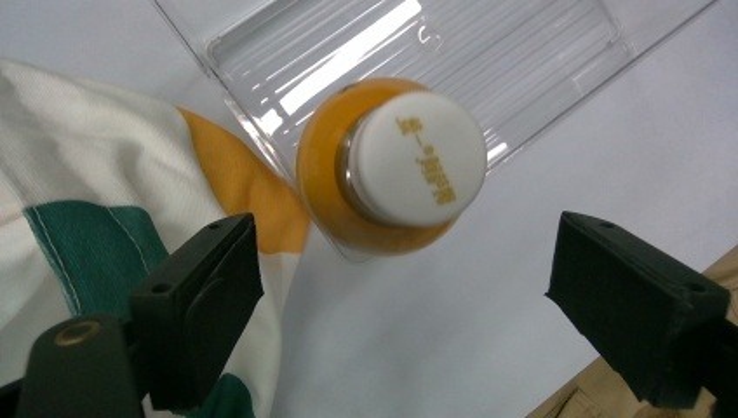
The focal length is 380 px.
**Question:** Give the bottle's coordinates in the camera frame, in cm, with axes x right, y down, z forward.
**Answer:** (0.5, -1.2, 7.8)

